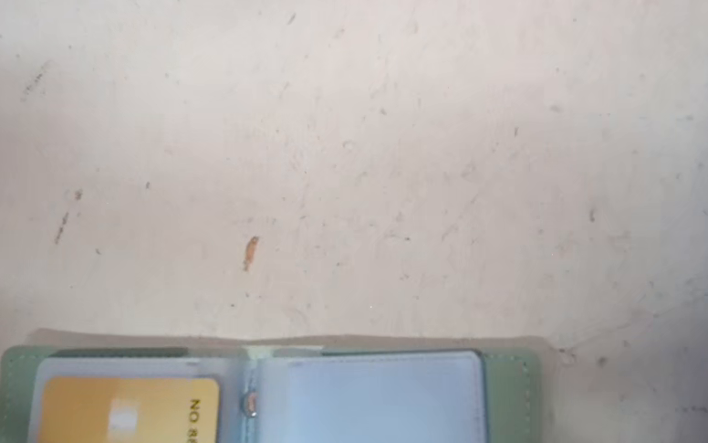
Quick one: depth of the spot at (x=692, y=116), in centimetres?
15.4
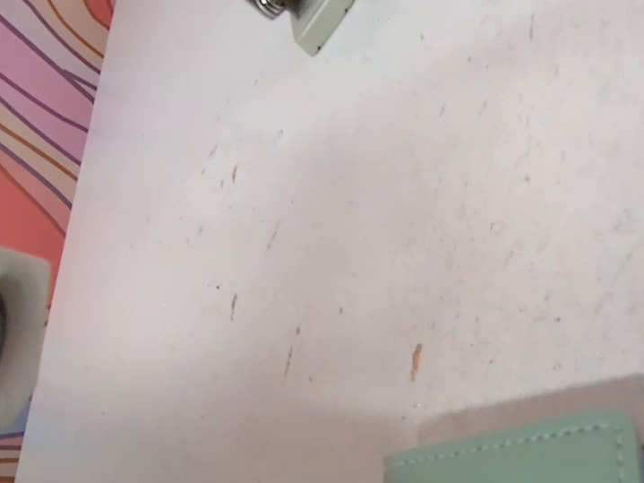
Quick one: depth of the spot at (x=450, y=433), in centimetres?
14.5
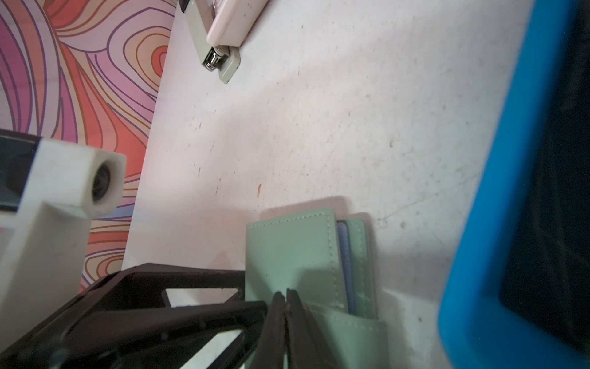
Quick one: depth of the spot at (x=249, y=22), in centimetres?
20.7
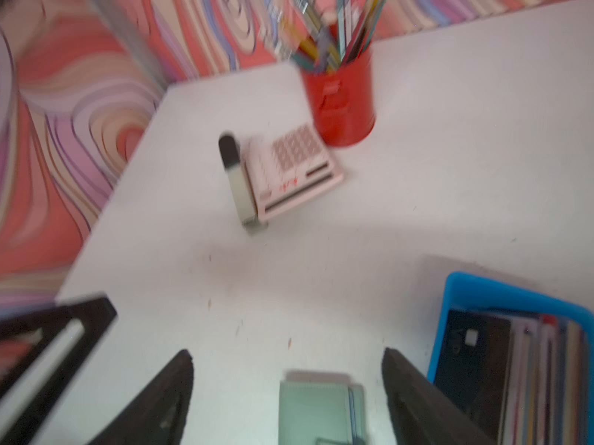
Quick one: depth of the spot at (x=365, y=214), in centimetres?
31.6
